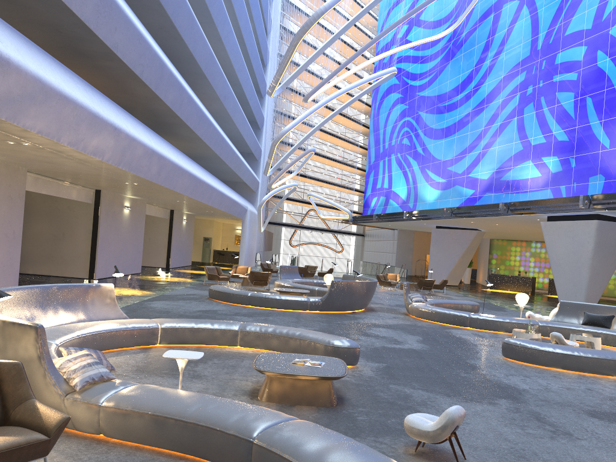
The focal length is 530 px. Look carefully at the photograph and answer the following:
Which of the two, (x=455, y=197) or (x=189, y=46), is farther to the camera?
(x=455, y=197)

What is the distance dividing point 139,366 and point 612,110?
71.0 ft

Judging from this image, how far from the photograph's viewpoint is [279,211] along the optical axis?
5068 cm

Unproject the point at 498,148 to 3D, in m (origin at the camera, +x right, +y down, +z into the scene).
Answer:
(10.21, -5.38, 28.60)

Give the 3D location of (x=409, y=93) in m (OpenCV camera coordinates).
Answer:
(7.49, -11.43, 39.15)

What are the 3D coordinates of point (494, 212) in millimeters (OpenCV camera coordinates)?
(9568, -1904, 27310)

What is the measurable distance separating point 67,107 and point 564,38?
75.8ft

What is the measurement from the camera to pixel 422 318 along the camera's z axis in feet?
51.3

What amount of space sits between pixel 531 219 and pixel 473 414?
22.8 m

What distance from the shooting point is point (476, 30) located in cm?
3150

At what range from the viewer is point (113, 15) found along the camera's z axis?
451 inches

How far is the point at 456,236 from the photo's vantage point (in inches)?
1456

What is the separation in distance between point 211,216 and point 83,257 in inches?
628

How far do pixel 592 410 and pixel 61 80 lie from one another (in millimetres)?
9979

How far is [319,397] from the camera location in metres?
6.33

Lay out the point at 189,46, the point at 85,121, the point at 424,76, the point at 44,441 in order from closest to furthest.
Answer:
the point at 44,441 → the point at 85,121 → the point at 189,46 → the point at 424,76

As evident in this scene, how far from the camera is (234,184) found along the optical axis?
4365cm

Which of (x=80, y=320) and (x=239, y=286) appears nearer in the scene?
(x=80, y=320)

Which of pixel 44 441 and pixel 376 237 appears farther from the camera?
pixel 376 237

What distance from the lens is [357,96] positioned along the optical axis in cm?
3166

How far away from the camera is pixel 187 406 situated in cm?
463

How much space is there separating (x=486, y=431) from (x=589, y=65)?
22.2m

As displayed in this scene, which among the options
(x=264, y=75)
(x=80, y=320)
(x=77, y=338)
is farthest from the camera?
(x=264, y=75)
